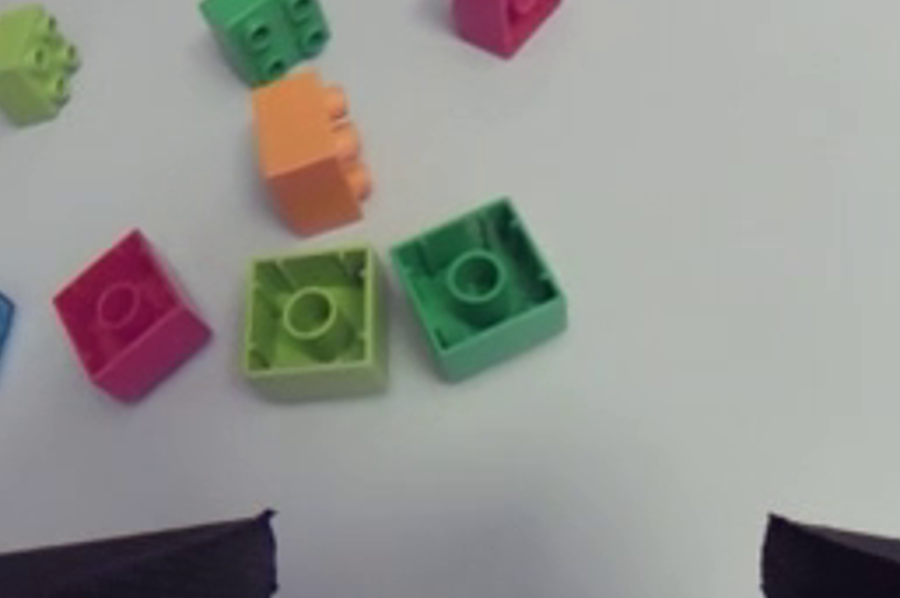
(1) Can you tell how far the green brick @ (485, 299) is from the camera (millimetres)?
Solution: 185 mm
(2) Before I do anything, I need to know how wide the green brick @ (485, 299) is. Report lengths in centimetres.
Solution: 3.3 cm
